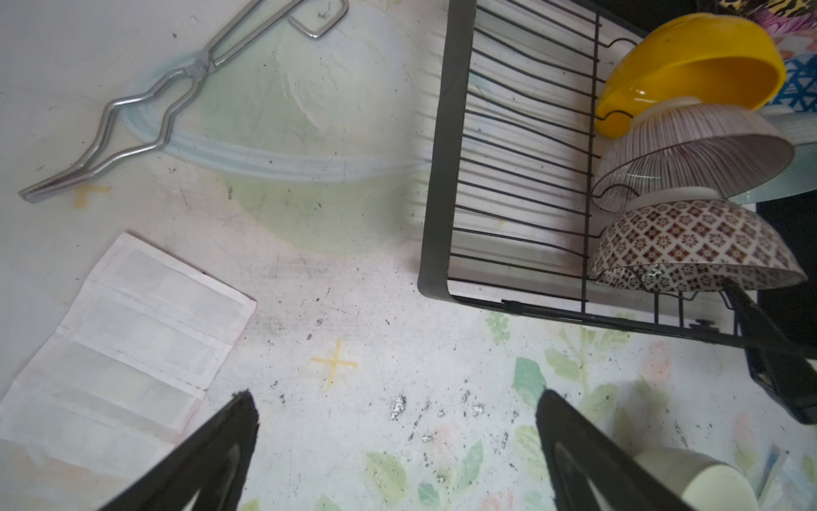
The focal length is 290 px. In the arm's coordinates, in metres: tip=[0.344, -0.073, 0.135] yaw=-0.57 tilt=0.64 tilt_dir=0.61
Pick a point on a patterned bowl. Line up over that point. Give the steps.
Patterned bowl: at (670, 247)
Where the gripper would land: (351, 340)
Offset right in the picture ~ 0.197 m
Offset up in the picture ~ 0.060 m
Picture right, in the arm's axes = (cos(yaw), sin(yaw)) = (cos(-0.57), sin(-0.57)) = (0.842, -0.540)
Picture up, in the arm's axes = (-sin(yaw), cos(yaw)) = (0.540, 0.842)
Move = offset right * picture right + offset up * picture up = 0.197 * (0.842, -0.540) + 0.060 * (0.540, 0.842) = (0.198, -0.056) m
New position = tip + move = (0.344, -0.073) + (0.198, -0.056) = (0.542, -0.129) m
Length of the move = sqrt(0.198**2 + (-0.056)**2) = 0.206 m
Lined up to begin with (within 0.02 m)? 0.206 >= 0.02, so no
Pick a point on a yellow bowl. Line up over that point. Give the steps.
Yellow bowl: at (710, 57)
Where the gripper would land: (351, 340)
Offset right in the picture ~ 0.228 m
Offset up in the picture ~ 0.180 m
Picture right, in the arm's axes = (cos(yaw), sin(yaw)) = (cos(-0.57), sin(-0.57)) = (0.842, -0.540)
Picture up, in the arm's axes = (-sin(yaw), cos(yaw)) = (0.540, 0.842)
Move = offset right * picture right + offset up * picture up = 0.228 * (0.842, -0.540) + 0.180 * (0.540, 0.842) = (0.289, 0.028) m
New position = tip + move = (0.344, -0.073) + (0.289, 0.028) = (0.633, -0.045) m
Length of the move = sqrt(0.289**2 + 0.028**2) = 0.290 m
Lined up to begin with (within 0.02 m)? 0.290 >= 0.02, so no
